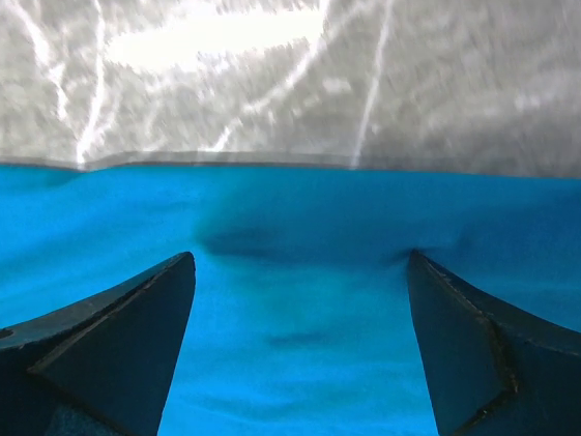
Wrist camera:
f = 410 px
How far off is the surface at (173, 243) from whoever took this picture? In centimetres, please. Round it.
17 centimetres
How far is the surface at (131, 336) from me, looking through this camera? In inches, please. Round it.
4 inches
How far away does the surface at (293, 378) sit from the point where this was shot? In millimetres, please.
173 millimetres
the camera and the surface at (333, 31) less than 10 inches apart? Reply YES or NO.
YES
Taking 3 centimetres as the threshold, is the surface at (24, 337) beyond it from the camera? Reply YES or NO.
YES
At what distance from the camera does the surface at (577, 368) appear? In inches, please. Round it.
2 inches
